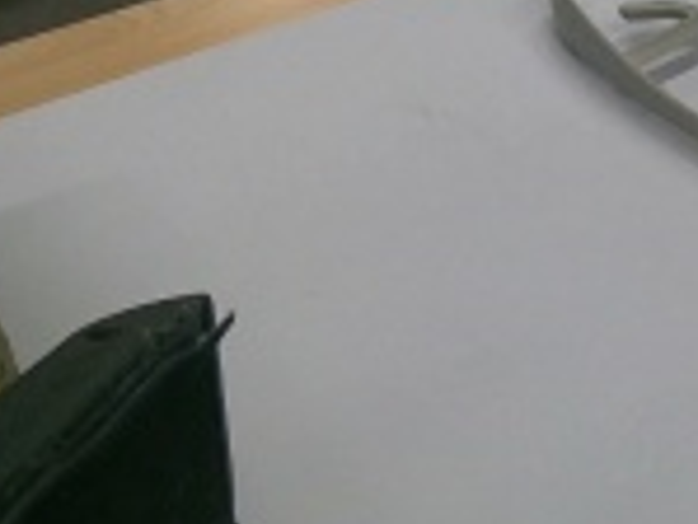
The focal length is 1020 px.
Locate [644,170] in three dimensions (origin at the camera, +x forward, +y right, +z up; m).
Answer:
(0.363, 0.109, 0.034)

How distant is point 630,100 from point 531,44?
60mm

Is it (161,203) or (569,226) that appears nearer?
(569,226)

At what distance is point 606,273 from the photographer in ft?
1.07

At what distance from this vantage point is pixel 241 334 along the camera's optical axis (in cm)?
32.8

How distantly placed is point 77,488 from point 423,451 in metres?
0.21

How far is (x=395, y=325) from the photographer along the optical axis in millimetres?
321

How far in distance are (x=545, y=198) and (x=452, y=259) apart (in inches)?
1.79

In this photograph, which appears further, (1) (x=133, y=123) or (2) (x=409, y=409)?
(1) (x=133, y=123)

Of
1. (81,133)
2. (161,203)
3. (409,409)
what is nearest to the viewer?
(409,409)

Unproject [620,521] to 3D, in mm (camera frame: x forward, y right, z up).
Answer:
(257, 71, -68)

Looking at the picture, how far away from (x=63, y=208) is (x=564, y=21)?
0.22 metres

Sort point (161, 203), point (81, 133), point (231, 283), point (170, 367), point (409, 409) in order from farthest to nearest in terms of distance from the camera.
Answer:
point (81, 133), point (161, 203), point (231, 283), point (409, 409), point (170, 367)

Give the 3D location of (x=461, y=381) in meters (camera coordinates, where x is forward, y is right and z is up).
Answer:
(0.300, 0.034, -0.035)

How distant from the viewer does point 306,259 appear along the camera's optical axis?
350 mm

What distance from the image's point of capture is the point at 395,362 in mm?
310

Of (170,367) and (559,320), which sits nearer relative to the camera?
(170,367)

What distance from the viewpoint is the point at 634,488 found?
0.26 m

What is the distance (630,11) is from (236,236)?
0.21 meters

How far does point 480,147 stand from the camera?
1.266 ft

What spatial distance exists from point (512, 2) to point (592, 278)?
19.0 cm

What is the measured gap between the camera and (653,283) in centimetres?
32.0

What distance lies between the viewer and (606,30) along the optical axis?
1.452 feet
